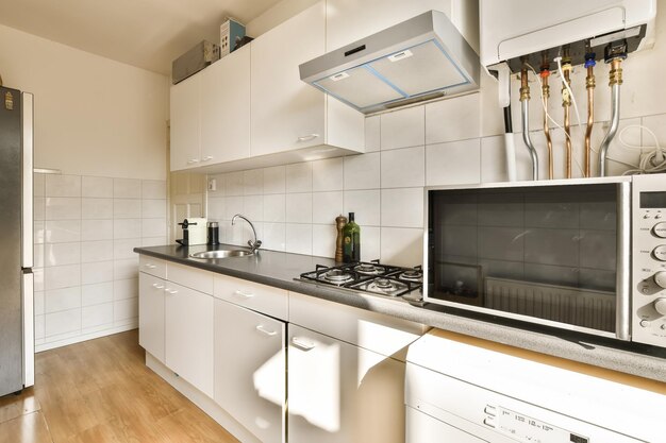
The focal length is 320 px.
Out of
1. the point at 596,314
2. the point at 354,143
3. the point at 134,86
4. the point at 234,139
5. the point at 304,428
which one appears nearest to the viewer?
the point at 596,314

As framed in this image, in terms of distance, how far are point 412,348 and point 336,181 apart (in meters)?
1.13

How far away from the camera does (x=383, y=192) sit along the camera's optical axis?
1604 mm

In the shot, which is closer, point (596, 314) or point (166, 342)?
point (596, 314)

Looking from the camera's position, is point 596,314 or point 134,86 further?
point 134,86

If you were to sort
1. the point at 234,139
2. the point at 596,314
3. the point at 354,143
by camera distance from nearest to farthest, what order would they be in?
the point at 596,314, the point at 354,143, the point at 234,139

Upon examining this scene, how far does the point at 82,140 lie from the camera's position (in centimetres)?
279

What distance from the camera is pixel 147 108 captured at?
10.4 ft

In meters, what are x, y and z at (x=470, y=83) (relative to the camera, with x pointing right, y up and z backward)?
(0.54, 0.54, -1.26)

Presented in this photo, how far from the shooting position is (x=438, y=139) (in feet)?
4.68

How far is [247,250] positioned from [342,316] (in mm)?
1312

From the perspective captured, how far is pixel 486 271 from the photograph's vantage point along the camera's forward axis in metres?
0.88

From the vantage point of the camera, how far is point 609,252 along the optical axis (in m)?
0.70

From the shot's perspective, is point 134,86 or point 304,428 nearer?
point 304,428

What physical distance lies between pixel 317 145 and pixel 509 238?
937mm

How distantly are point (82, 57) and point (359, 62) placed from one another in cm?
294

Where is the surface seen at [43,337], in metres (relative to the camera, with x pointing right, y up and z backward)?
(-2.35, -0.94, -2.60)

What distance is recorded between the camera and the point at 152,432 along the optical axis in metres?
1.64

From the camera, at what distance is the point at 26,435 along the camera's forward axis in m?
1.62

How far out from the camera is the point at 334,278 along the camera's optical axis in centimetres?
123

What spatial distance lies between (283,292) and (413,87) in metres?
1.00

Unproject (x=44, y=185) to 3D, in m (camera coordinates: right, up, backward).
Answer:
(-2.34, 0.29, -2.60)

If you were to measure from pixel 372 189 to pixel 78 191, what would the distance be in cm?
265
